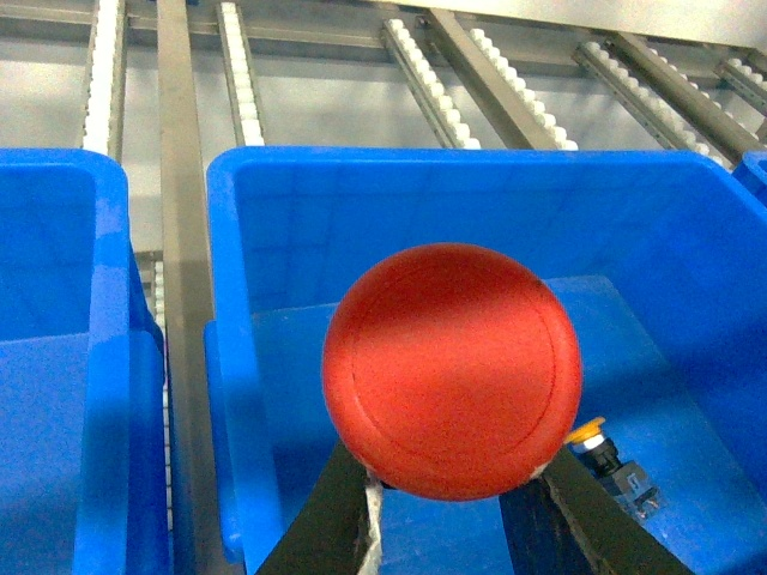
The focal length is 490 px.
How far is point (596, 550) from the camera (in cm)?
6.1
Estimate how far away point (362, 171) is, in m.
0.32
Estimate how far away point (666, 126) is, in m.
0.94
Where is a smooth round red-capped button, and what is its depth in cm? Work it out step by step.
Location: (451, 365)
Endpoints: (451, 243), (451, 500)
Size in pixels = 500 - 243 = 257 px
Actual size: about 3.6 cm
Distance from the camera = focal length * actual size / size in pixels = 490 * 3.6 / 257 = 6.9 cm
